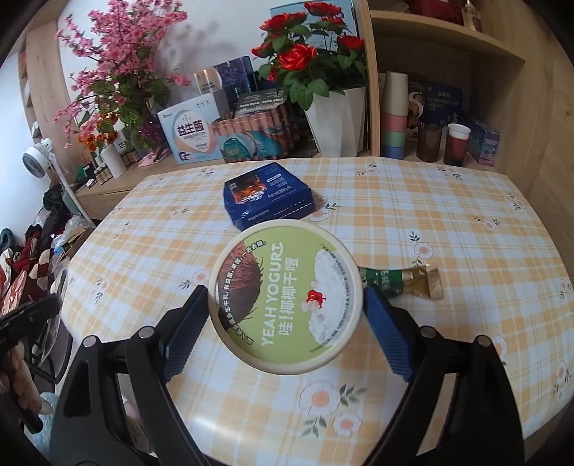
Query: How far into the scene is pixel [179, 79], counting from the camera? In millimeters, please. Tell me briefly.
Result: In camera coordinates, pixel [179, 79] has a depth of 677mm.
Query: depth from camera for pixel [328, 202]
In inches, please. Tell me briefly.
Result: In this image, the depth of pixel [328, 202] is roughly 15.0in.
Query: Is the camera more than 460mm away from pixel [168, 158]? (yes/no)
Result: Yes
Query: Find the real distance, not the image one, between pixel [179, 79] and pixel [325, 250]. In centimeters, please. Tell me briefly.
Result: From pixel [179, 79] to pixel [325, 250] it is 96.8cm.
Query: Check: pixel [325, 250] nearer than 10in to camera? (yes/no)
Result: Yes
